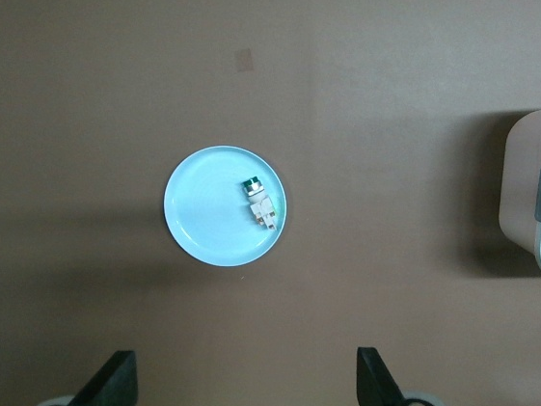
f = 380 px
how far away is the surface at (8, 93) from the camera in this shot
(in centimeters) Leave out the unit.
=> 55.8
What's the camera depth reading for the surface at (207, 381)? (in centimeters) Leave out the unit.
=> 63.2
please estimate depth for the surface at (110, 260)
(in centimeters) Leave out the unit.
=> 59.9
From the camera's point of view, is the surface at (251, 194) more than 20 cm away?
=> Yes.
What's the depth of the surface at (284, 130) in this frame? (in centimeters) Leave out the unit.
=> 55.7
distance camera the surface at (408, 151)
(in centimeters) Leave out the unit.
=> 55.8
Give me the depth of the surface at (148, 330). (in centimeters) Leave out the unit.
=> 61.8
